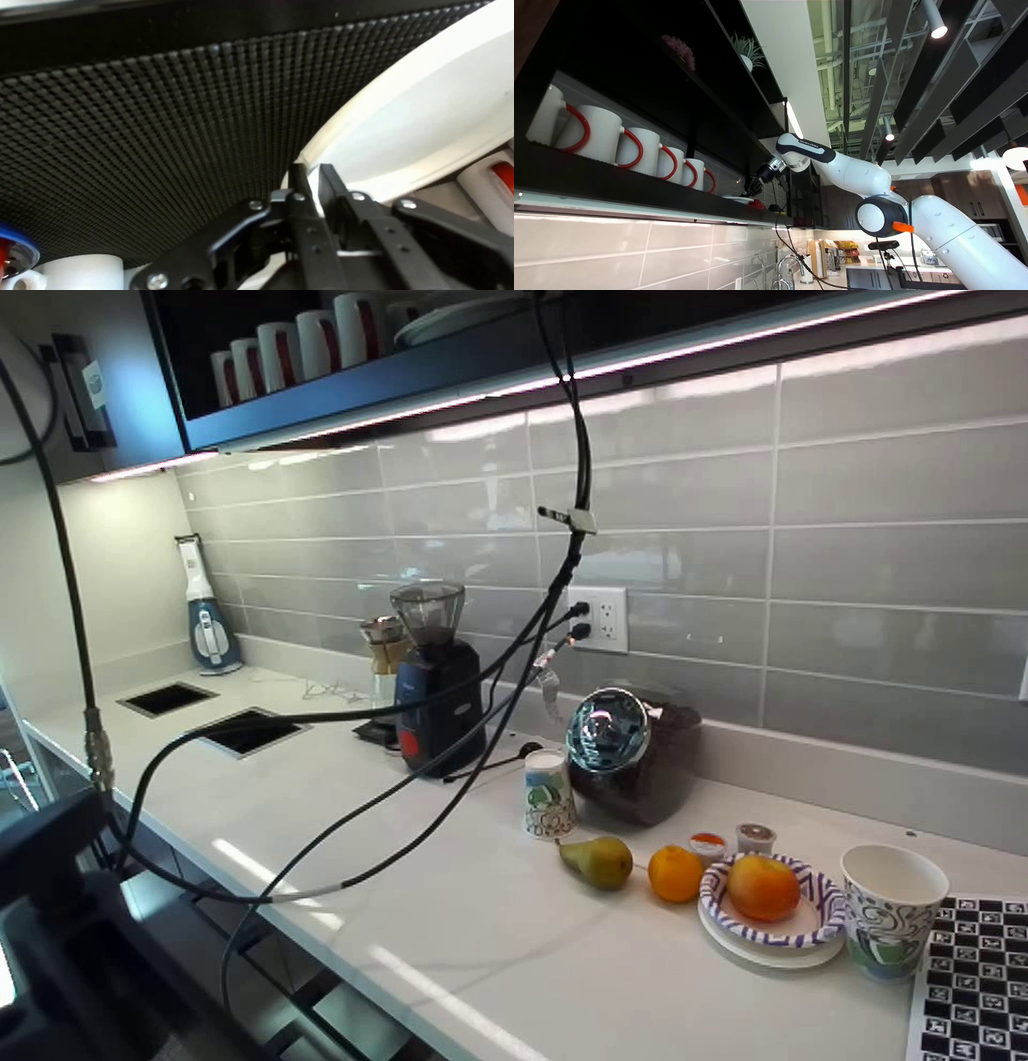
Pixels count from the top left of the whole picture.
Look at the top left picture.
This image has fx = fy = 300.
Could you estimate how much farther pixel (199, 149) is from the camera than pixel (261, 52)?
roughly 5.4 cm
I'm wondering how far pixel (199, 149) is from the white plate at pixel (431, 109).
roughly 13.8 cm
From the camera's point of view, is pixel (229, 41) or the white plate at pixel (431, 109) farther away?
the white plate at pixel (431, 109)
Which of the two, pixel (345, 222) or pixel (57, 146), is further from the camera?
pixel (57, 146)
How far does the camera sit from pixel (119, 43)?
roughly 11.0 cm
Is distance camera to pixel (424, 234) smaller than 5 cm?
no
